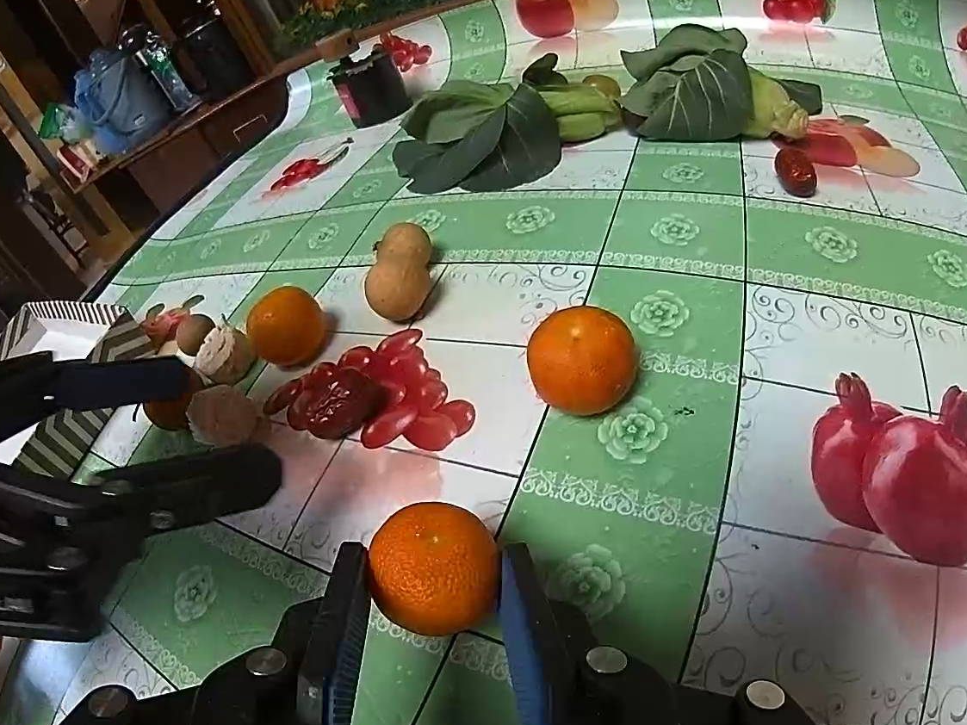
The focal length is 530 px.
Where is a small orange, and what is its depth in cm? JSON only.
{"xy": [436, 561], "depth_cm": 10.7}
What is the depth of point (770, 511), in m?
0.117
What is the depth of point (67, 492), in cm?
10.2
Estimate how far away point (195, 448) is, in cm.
22.1
